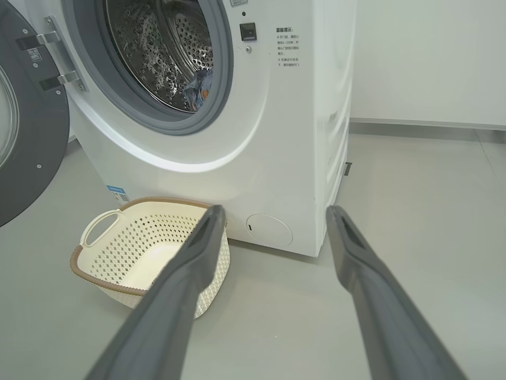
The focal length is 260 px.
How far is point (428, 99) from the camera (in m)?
0.866
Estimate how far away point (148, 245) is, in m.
0.682
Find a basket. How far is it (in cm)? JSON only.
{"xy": [121, 262], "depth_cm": 62.3}
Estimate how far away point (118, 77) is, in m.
0.501
